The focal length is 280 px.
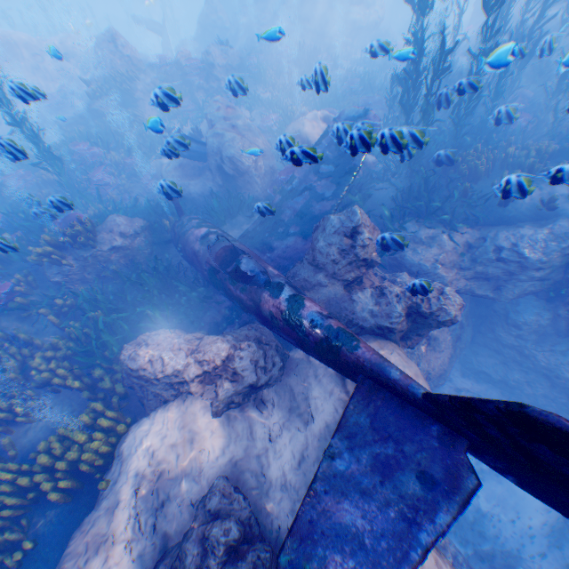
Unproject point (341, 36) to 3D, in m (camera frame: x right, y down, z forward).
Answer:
(4.59, -19.84, 22.80)

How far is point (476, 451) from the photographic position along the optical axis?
10.7ft

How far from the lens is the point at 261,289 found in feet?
18.4

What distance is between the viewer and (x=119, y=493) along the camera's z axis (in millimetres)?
4535

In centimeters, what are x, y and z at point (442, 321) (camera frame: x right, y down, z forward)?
(322, 75, 580)

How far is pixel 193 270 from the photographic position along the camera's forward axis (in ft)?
27.7

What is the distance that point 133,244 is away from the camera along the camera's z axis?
9.13m

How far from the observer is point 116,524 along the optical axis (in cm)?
422

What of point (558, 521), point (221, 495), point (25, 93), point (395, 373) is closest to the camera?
point (395, 373)

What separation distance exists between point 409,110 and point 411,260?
5270 millimetres

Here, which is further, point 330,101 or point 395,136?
point 330,101

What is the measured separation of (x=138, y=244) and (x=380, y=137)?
7967 mm

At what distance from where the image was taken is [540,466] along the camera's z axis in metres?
2.58

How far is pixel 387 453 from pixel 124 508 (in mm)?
4064

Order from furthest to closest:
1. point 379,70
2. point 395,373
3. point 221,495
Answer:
point 379,70, point 221,495, point 395,373

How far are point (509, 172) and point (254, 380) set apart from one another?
33.9ft

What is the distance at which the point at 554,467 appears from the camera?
2436mm

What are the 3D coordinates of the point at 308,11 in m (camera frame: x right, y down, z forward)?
(1.93, -22.37, 23.28)

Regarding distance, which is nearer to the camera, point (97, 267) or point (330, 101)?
point (97, 267)

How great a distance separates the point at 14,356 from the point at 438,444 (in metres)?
9.55

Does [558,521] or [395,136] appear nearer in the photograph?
[395,136]

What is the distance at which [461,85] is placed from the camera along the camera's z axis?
19.4 feet

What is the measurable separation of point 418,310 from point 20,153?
27.7 feet
